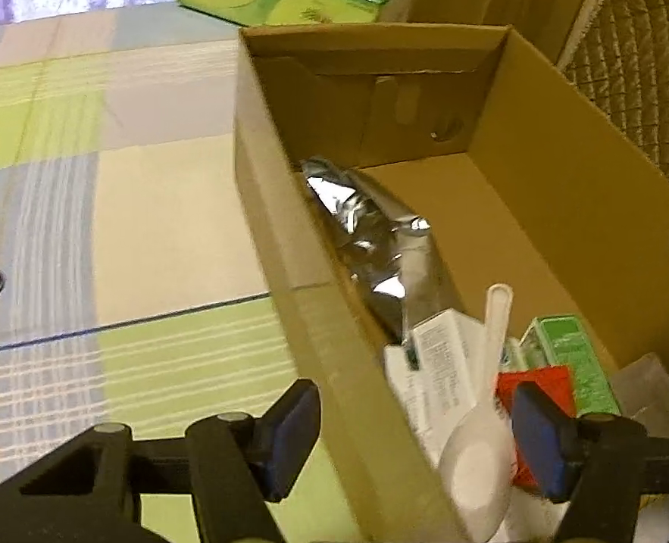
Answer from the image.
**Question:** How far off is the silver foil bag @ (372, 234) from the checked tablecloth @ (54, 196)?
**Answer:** roughly 25.1 cm

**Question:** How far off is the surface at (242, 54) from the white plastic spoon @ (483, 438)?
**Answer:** roughly 25.9 cm

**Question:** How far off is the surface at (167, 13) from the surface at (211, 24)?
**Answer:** roughly 6.6 cm

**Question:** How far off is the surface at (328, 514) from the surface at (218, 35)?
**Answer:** roughly 50.8 cm

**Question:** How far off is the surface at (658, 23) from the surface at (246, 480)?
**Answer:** roughly 83.0 cm

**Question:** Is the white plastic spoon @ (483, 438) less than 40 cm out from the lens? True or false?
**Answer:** true

